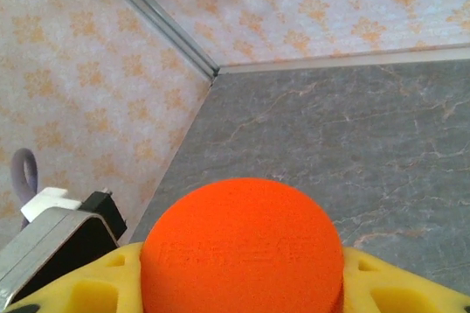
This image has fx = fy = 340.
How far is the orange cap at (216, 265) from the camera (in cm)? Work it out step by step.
Actual span: about 4.4 cm
Endpoints: (141, 265), (342, 265)
Span in the image = 342 - 141 = 201 px
Depth = focal length * actual span / span in the image = 340 * 4.4 / 201 = 7.4 cm
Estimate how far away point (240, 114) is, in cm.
68.6
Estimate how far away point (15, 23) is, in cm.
57.7
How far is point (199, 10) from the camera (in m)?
0.694
